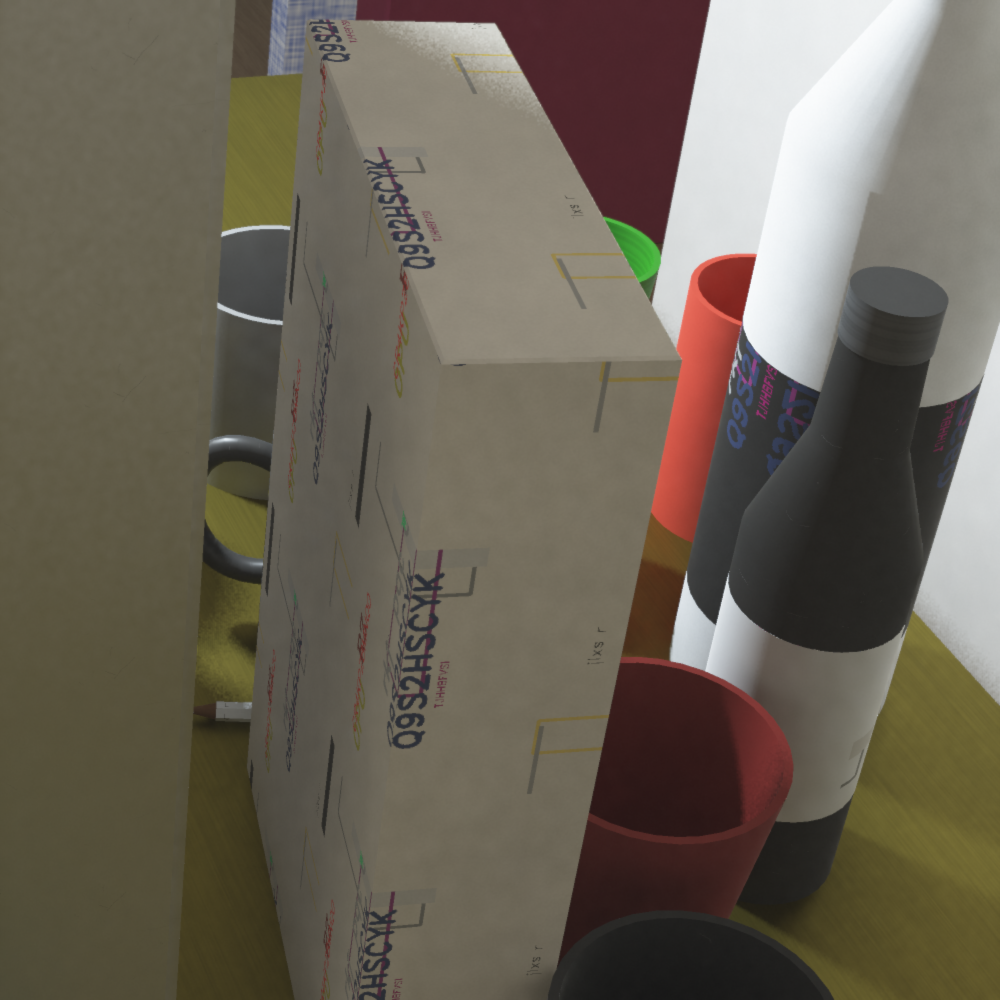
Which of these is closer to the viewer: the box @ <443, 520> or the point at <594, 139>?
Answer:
the box @ <443, 520>
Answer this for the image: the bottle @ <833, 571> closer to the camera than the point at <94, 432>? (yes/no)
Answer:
no
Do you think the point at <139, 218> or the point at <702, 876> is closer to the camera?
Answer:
the point at <139, 218>
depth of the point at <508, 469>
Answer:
roughly 49.2 cm
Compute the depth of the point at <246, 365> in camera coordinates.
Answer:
roughly 87.5 cm
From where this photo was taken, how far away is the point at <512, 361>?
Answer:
roughly 47.5 cm
